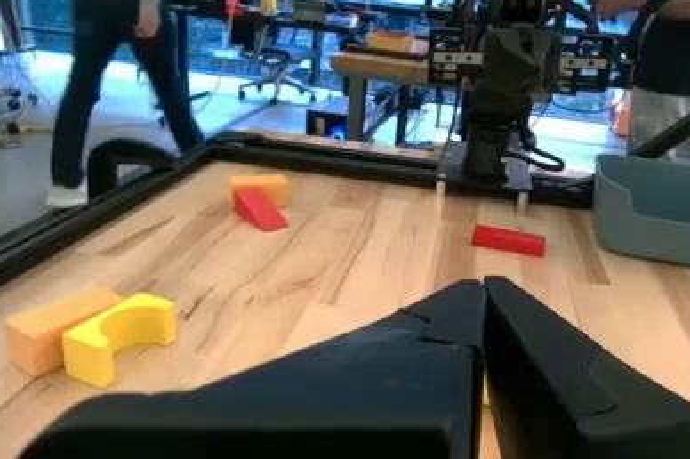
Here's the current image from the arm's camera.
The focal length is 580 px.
Getting the fingertips onto the yellow block at [137, 322] requires moving 20.4 cm left, 15.1 cm down and 23.6 cm forward.
